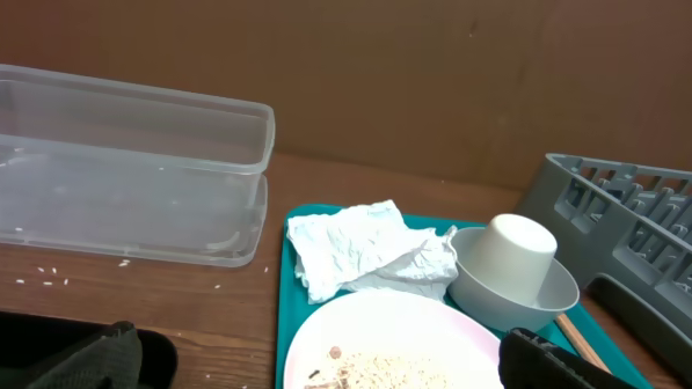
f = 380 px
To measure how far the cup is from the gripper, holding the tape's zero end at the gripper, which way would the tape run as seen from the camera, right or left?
right
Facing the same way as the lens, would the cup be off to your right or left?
right
